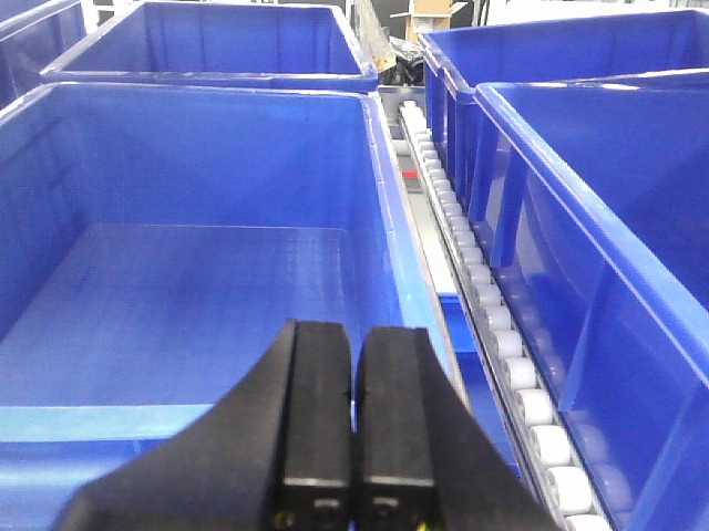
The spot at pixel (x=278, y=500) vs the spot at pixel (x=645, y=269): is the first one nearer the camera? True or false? True
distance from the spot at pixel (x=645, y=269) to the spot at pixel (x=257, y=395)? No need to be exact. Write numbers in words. Eleven inches
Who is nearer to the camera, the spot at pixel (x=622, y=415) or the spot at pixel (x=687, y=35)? The spot at pixel (x=622, y=415)
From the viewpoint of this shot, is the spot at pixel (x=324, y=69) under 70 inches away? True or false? True
